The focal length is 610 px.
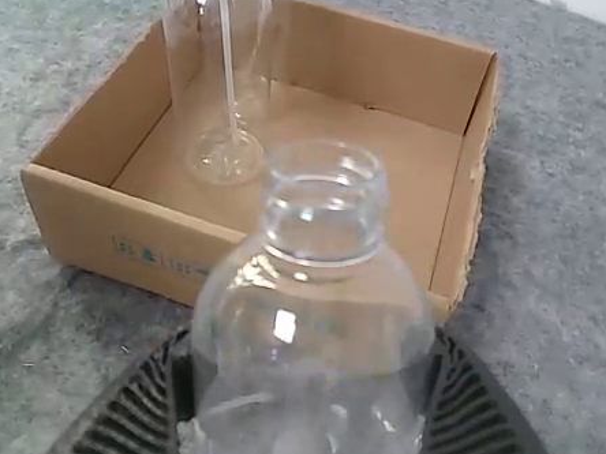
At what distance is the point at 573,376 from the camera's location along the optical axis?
245 millimetres

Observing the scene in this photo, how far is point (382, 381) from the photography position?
4.34 inches

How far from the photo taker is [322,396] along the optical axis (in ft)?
0.362

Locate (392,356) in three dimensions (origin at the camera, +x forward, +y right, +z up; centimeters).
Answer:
(11.0, 1.6, -2.3)

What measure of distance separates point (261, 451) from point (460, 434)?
0.127 ft

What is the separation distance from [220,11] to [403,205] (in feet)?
0.409

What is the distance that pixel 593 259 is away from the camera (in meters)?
0.285

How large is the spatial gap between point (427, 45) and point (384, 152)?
0.057 meters

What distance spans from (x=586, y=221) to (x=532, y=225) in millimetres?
30

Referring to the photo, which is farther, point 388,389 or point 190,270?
point 190,270

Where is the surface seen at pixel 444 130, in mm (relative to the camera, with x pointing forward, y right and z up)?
(330, 77, 53)

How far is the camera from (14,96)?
31.9cm

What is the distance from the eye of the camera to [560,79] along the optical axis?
0.376 meters

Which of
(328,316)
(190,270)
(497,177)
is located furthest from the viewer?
(497,177)

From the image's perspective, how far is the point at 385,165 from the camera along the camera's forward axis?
12.21 inches

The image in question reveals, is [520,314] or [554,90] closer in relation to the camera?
[520,314]

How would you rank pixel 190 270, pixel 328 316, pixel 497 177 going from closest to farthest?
pixel 328 316
pixel 190 270
pixel 497 177

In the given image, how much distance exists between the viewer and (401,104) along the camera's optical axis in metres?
0.326

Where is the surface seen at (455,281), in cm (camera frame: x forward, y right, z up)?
(20.8, 5.2, -1.9)

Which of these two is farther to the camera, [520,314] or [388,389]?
[520,314]

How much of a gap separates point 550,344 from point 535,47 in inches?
8.87

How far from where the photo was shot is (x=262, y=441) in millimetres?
113
